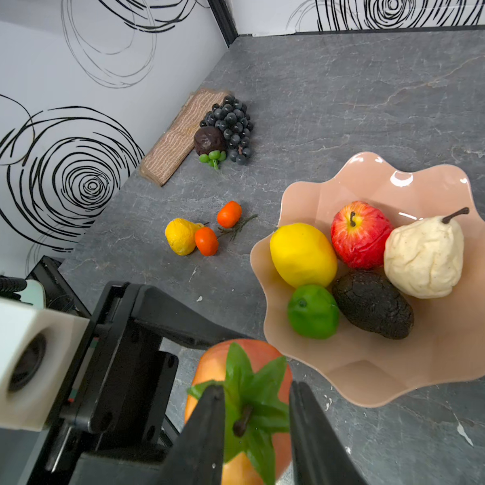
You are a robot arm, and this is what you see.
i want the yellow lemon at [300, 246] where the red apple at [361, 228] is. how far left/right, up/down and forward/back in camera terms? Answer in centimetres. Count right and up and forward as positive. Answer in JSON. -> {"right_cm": 6.4, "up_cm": 1.8, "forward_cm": -0.6}
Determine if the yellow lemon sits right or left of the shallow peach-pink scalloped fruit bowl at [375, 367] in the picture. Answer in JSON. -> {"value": "left"}
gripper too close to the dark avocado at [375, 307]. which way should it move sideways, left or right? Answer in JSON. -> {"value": "left"}
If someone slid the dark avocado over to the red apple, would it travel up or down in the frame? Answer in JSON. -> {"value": "up"}
